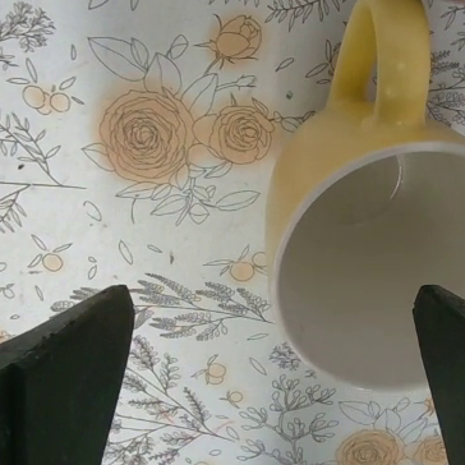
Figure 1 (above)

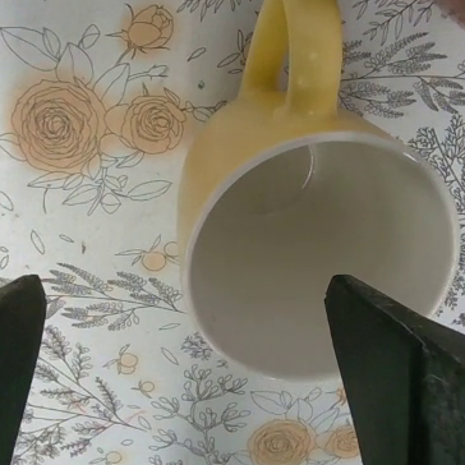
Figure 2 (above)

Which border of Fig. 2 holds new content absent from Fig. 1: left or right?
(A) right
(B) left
A
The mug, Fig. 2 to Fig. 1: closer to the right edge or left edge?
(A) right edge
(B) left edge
A
